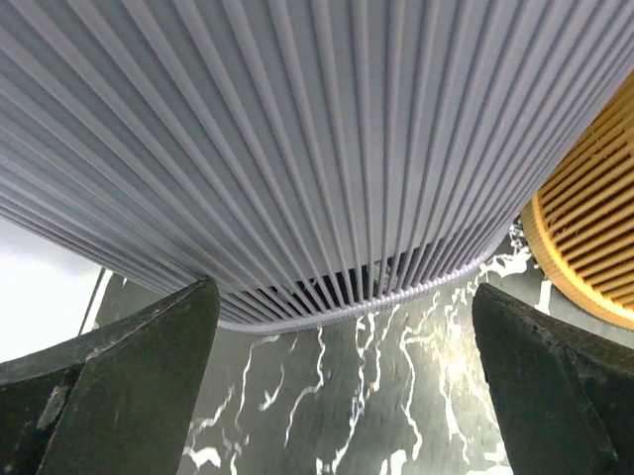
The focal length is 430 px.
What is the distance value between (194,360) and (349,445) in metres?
0.155

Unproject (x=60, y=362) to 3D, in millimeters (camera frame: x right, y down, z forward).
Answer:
(-47, 23, 82)

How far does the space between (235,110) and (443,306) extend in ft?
0.689

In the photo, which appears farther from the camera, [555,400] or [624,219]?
[624,219]

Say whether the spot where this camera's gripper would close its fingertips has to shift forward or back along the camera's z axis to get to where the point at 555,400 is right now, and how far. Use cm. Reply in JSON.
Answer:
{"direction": "back", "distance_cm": 5.8}

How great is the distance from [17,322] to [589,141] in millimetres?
339

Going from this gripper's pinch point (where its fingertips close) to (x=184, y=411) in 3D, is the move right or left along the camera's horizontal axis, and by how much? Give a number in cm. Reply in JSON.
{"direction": "left", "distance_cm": 4.7}

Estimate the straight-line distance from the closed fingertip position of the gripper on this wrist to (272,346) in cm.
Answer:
13.4

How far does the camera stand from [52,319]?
284 mm

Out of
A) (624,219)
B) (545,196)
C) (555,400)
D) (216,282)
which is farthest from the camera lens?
(545,196)

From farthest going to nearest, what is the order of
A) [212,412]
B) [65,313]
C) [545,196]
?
1. [65,313]
2. [212,412]
3. [545,196]

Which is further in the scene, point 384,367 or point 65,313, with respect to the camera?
point 65,313

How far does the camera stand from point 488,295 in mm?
136

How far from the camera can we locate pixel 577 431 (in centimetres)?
8.2

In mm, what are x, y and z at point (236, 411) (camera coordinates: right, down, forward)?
(-48, 105, 261)

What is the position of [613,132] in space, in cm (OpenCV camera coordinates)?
(13.0, -4.6, 17.7)

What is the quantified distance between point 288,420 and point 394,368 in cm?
7.0

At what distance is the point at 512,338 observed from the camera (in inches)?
4.48

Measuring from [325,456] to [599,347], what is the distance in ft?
0.649

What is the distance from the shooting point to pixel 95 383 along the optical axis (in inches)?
3.12

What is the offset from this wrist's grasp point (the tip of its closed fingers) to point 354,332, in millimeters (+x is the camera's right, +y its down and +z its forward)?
(14, 39, 116)

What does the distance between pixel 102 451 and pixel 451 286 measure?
8.70 inches

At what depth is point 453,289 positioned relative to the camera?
26.4 cm

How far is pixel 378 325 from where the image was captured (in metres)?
0.264

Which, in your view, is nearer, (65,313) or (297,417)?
(297,417)

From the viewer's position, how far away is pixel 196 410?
26.4cm

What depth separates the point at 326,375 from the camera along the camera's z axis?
0.260m
